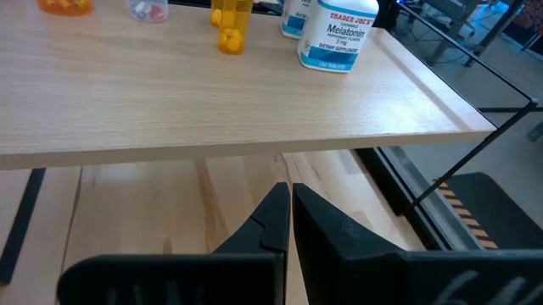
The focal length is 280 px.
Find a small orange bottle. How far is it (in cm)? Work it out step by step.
Pixel: (236, 30)
Edge pixels: (220, 24), (247, 28)
Span in the image = sqrt((247 - 220)^2 + (28 - 24)^2) = 27 px
Physical span: about 2.2 cm
Depth = focal length * physical span / span in the image = 280 * 2.2 / 27 = 22.8 cm
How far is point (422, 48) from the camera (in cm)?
294.6
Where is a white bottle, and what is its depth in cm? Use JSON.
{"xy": [342, 18], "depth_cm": 21.1}
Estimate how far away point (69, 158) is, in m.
0.137
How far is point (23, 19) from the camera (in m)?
0.202
